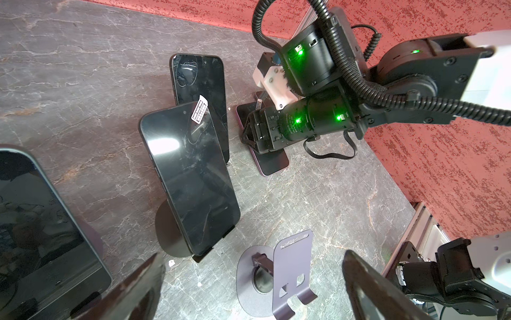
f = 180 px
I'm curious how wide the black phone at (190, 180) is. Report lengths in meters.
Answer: About 0.070m.
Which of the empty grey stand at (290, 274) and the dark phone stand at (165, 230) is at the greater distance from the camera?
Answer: The dark phone stand is further away.
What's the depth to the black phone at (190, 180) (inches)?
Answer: I'd estimate 7.2in.
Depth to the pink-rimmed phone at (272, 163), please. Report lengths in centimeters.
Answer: That's 37.3cm.
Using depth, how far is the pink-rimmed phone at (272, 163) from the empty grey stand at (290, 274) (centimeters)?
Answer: Best guess: 20.4cm.
